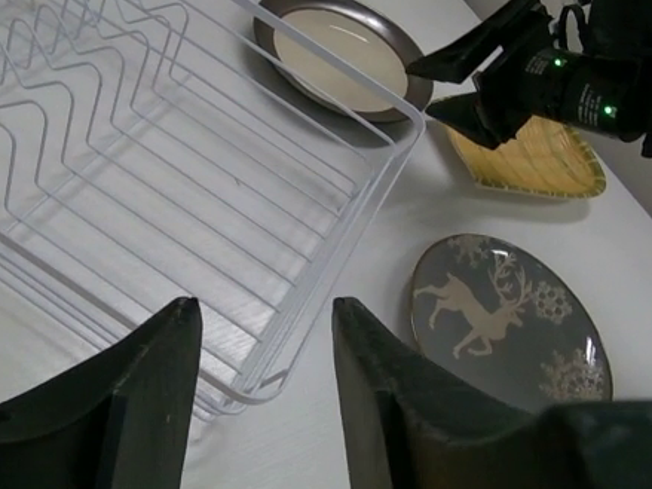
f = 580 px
(1) Side offset from my fingertips to the dish rack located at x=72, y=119?
Solution: I need to move sideways to line up with the dish rack, and the move is 18.1 centimetres to the left.
(2) Side offset from my fingertips to the deer-pattern plate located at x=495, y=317?
Solution: I need to move sideways to line up with the deer-pattern plate, and the move is 20.3 centimetres to the right.
(3) If we only count the gripper's forward direction, how far is the dish rack from the fingertips?
Solution: Depth-wise, along the approach, the dish rack lies in front of the fingers by 32.4 centimetres.
(4) What distance along the pointing axis separates the jaws from the deer-pattern plate?
Solution: Counting only the direction the gripper points, the deer-pattern plate is ahead of the jaw tips by 20.7 centimetres.
